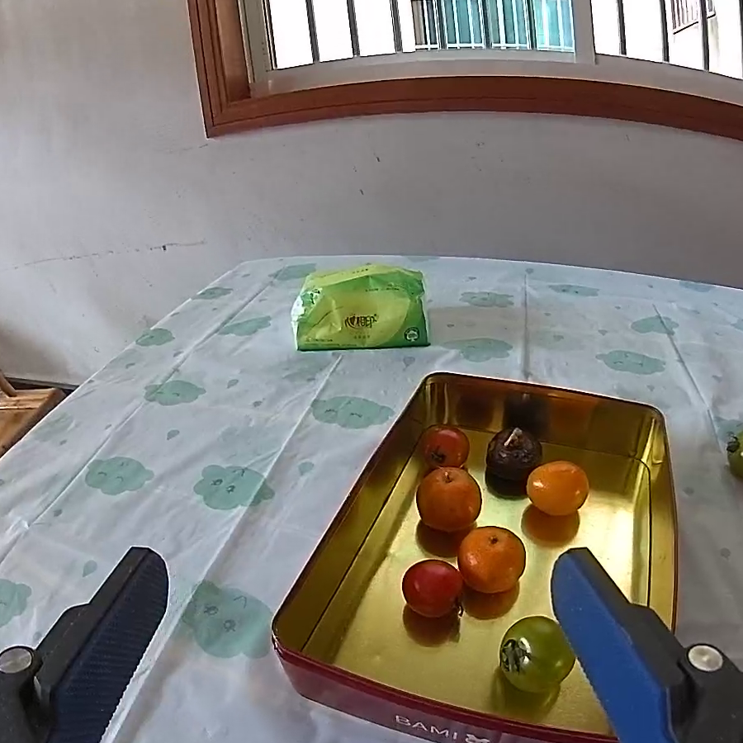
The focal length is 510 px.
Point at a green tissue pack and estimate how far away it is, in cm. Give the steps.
Location: (369, 304)
Edges: (292, 310), (423, 303)
Size in the image = √((423 − 292)² + (310 − 303)²) = 131 px
Physical size ≈ 13.1 cm
Distance from the camera = focal length × physical size ÷ size in the image = 510 × 13.1 ÷ 131 = 51.0 cm
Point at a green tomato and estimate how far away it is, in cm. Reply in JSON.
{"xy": [534, 650], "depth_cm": 20.2}
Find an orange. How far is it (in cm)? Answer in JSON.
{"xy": [493, 557], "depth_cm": 25.7}
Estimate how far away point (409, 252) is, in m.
0.97
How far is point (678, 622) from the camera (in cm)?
22.6
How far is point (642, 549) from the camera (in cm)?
27.4
